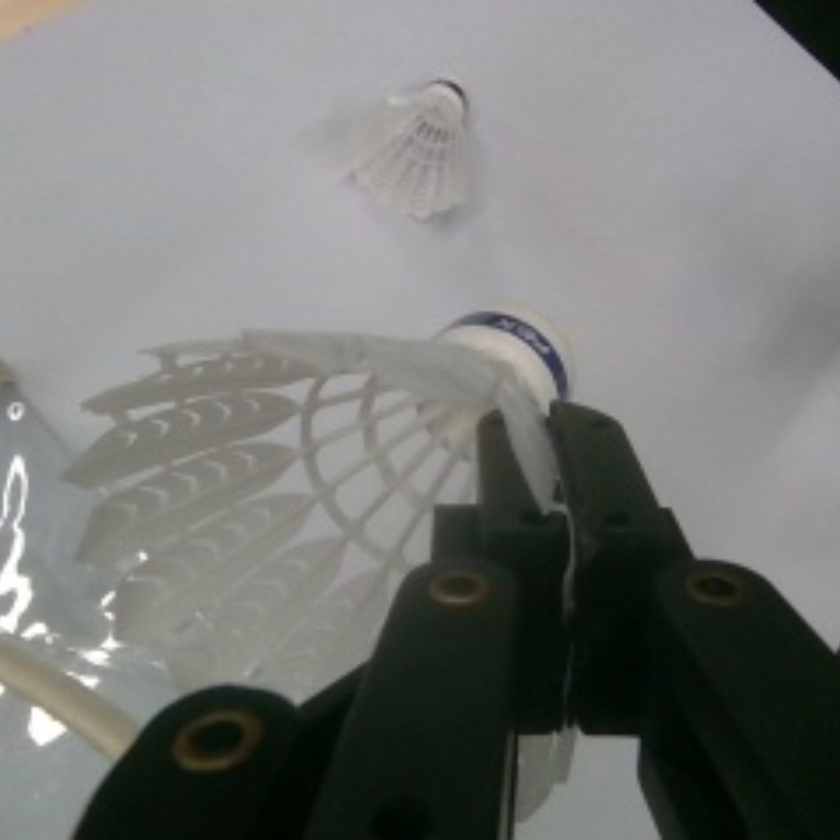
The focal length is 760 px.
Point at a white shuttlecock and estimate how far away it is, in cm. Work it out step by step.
Location: (411, 166)
Edges: (358, 150), (467, 150)
Apparent span = 467 − 358 = 109 px
Physical span ≈ 5.9 cm
Distance from the camera = focal length × physical span / apparent span = 760 × 5.9 / 109 = 41.1 cm
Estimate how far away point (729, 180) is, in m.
0.465
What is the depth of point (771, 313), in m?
0.442
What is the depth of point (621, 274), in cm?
41.9
